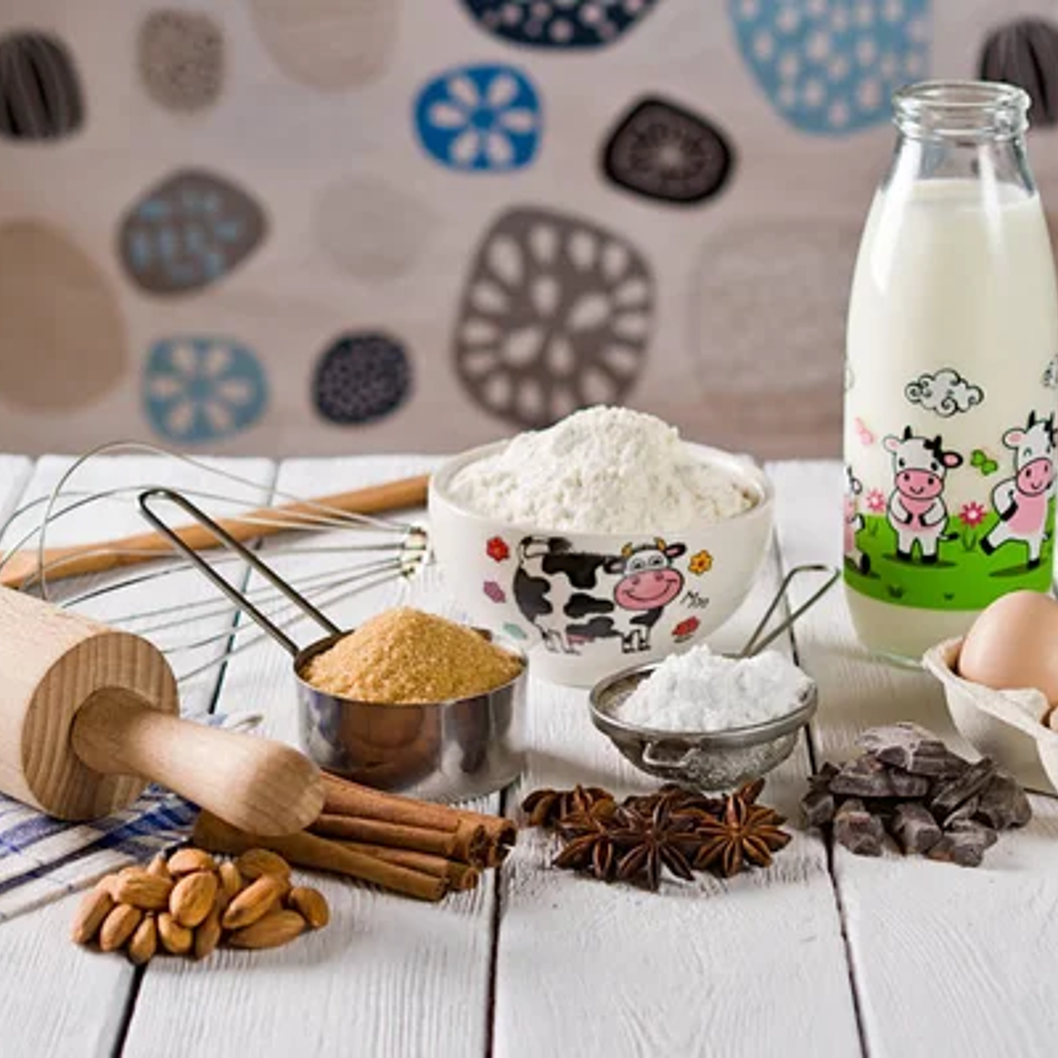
Depth check: is the pile of almonds in front of the glass milk bottle from the camera's point of view?
Options: No | Yes
Yes

Depth check: is the metal measuring cup at 371,726 in front of the metal whisk from the camera's point of view?
Options: No | Yes
Yes

Depth check: is the point at 866,620 in front of the point at 810,860 from the camera's point of view?
Options: No | Yes
No

